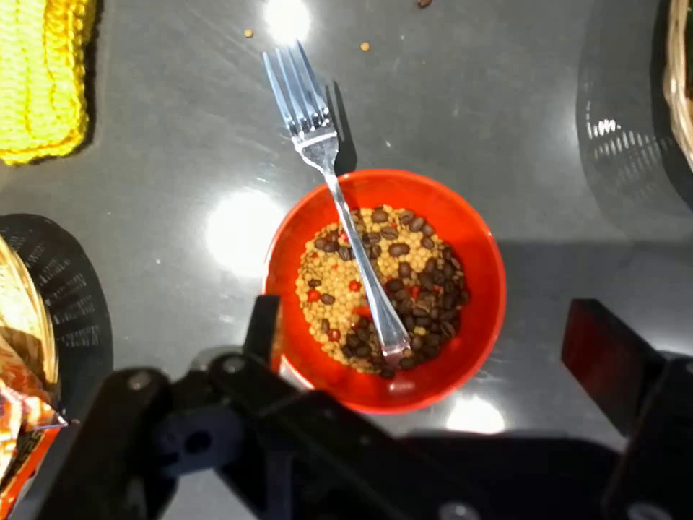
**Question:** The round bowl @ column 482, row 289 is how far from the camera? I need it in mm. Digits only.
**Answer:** 322

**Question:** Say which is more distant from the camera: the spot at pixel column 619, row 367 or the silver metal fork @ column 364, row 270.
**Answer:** silver metal fork @ column 364, row 270

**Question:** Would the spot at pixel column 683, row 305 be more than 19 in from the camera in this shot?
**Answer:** Nope

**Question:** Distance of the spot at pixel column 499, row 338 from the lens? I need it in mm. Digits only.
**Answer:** 357

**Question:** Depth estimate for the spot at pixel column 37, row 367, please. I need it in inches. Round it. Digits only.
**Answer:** 13

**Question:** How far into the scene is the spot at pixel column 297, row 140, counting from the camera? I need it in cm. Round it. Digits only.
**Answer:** 33

